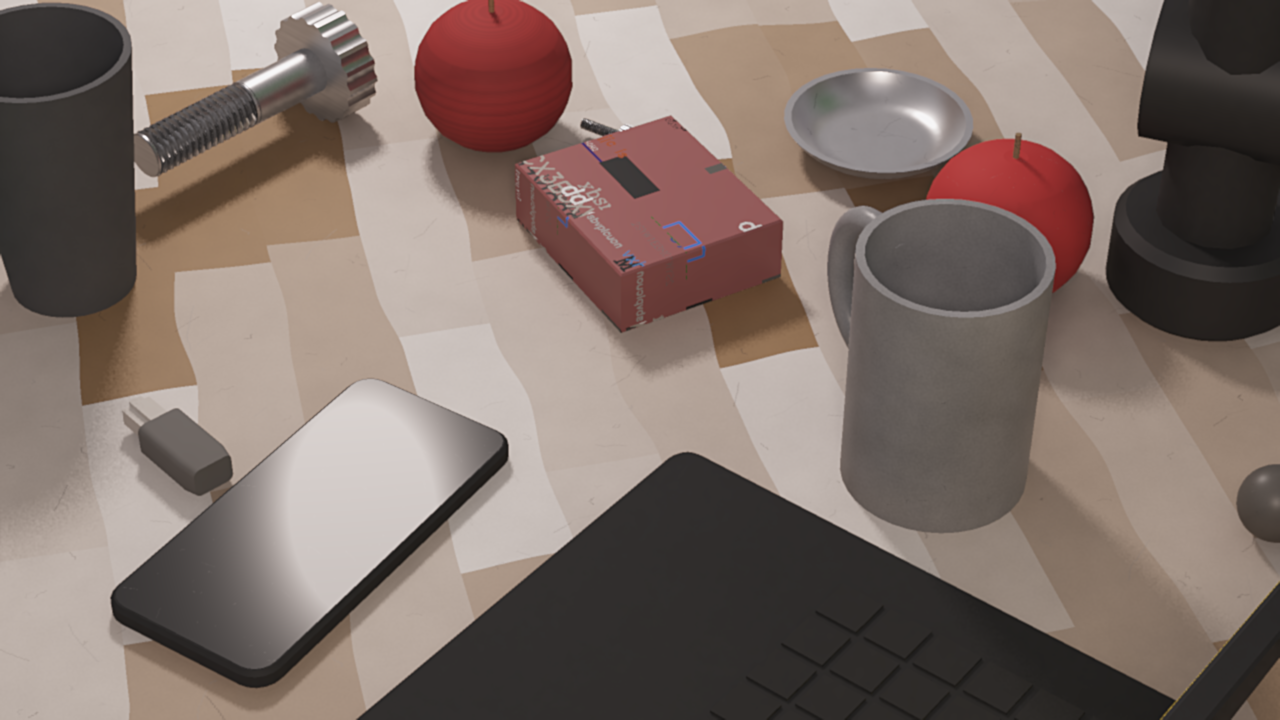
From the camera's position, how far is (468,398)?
0.94 metres

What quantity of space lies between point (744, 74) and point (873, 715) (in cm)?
39.2

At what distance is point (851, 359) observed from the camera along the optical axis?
0.87m

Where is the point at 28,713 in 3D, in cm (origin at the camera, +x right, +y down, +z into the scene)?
(-19.5, 11.3, 81.2)

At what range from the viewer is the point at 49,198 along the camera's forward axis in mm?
930

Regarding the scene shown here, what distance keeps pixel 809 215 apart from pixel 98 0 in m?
0.35

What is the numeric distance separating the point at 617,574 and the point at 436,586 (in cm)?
6.2

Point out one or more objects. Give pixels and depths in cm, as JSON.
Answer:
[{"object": "plug", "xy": [179, 446], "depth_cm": 89.3}, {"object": "bolt", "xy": [301, 74], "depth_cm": 105.1}]

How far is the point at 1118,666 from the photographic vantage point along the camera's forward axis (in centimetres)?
83.2

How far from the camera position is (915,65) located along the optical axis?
1115 mm

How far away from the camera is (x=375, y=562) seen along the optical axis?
2.808ft

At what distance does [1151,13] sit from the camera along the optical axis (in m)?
1.15

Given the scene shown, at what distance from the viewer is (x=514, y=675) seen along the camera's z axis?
31.90 inches

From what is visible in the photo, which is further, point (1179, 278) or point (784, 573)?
point (1179, 278)

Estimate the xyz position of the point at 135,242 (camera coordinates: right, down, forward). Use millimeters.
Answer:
(-194, -45, 980)

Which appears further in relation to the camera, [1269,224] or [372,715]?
[1269,224]

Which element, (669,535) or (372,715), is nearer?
(372,715)

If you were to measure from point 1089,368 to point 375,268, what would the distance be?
0.28 meters
